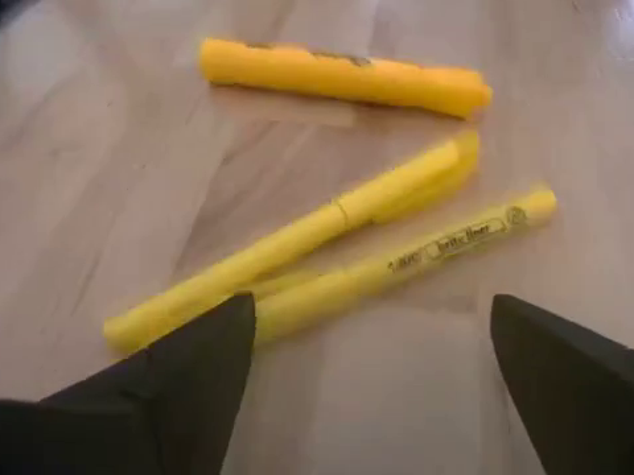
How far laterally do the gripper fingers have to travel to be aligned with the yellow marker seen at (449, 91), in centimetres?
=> Right 3.1 centimetres
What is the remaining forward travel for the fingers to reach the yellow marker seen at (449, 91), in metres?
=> About 0.069 metres
